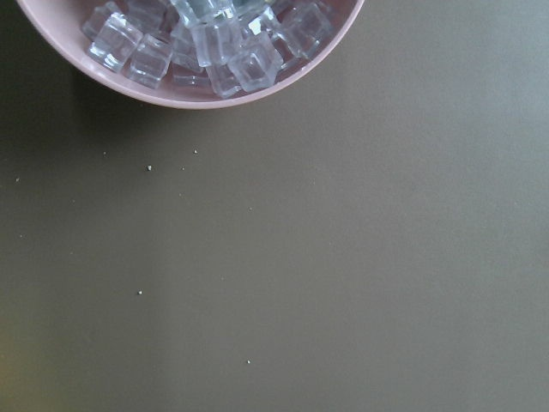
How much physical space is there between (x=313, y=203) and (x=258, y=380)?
158 millimetres

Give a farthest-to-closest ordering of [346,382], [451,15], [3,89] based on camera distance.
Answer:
[346,382] > [451,15] > [3,89]

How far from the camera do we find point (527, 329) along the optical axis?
0.355m

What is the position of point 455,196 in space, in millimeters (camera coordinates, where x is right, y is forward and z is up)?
(152, 334, 7)

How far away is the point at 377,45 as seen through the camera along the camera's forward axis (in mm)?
313

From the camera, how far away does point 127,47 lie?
0.773ft

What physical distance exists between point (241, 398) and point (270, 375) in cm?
3.2

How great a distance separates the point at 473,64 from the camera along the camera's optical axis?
321 millimetres

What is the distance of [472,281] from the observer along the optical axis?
34.5 cm

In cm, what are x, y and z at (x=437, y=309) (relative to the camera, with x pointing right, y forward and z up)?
(14.0, 34.5, -9.1)

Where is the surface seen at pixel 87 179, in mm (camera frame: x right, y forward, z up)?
(-145, 306, 19)

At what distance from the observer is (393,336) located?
1.130 ft

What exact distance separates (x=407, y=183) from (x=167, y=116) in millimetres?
200

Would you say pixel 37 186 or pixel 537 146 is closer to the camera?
pixel 37 186

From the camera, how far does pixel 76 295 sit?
1.036 ft

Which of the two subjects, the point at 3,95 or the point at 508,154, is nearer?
the point at 3,95

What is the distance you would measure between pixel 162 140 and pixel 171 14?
0.095 metres

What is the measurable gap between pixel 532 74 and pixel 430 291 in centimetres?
20.0

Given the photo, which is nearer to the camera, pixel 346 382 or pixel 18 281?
pixel 18 281

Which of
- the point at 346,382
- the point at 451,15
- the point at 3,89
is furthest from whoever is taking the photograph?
the point at 346,382

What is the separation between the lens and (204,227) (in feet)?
1.044

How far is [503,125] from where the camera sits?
0.330 meters

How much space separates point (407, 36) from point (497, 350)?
283 millimetres
